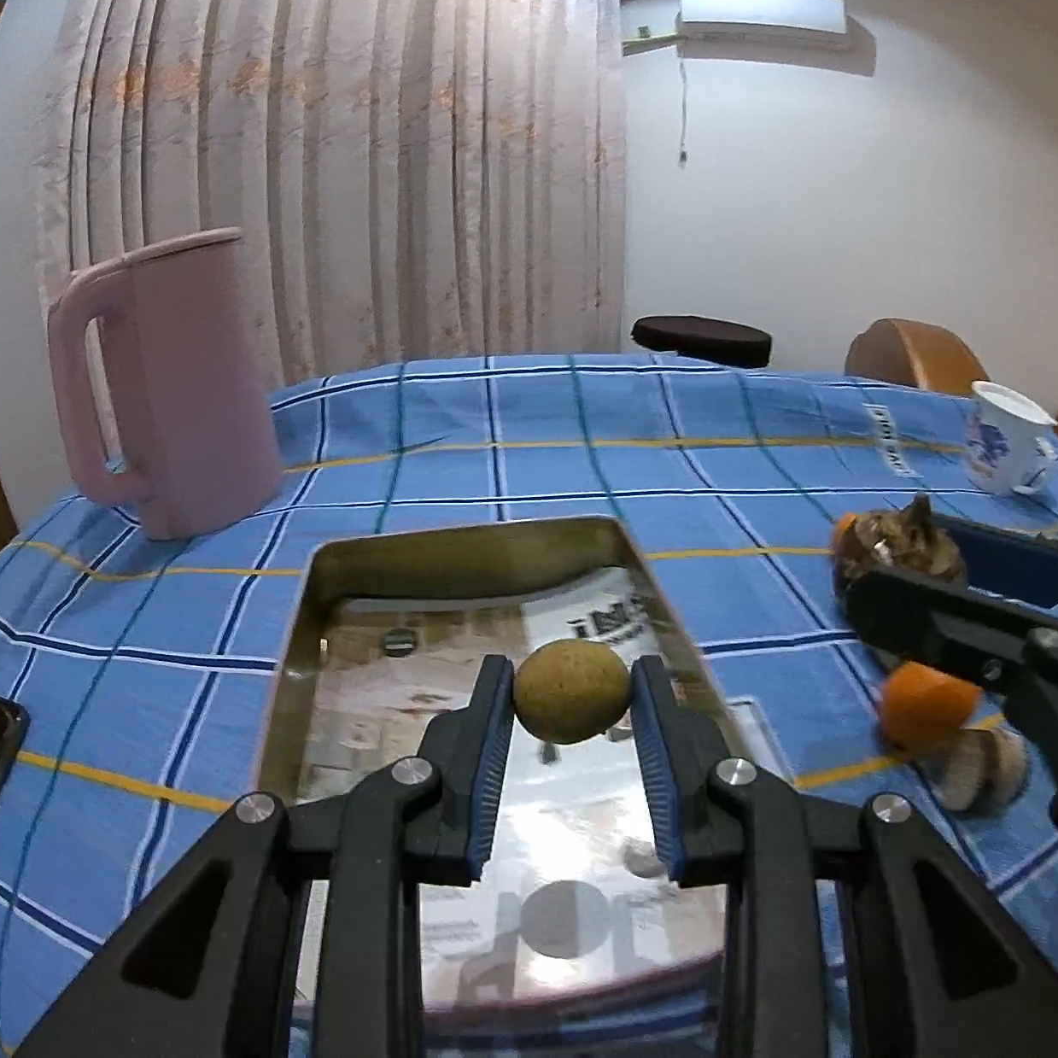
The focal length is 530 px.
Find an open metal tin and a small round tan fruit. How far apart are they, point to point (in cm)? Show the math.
Open metal tin: at (469, 546), depth ≈ 24.8 cm
Small round tan fruit: at (571, 692), depth ≈ 10.7 cm
Offset across the image ≈ 5.5 cm
Depth offset = 24.8 - 10.7 = 14.1 cm
Total distance = √(offset across the image² + depth offset²) = √(5.5² + 14.1²) = 15.1 cm
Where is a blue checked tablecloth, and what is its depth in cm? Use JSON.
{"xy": [563, 444], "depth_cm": 42.9}
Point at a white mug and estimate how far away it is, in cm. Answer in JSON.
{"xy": [1002, 448], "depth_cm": 38.5}
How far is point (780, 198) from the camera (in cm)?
201.4
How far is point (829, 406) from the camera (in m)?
0.457
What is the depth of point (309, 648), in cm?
20.5
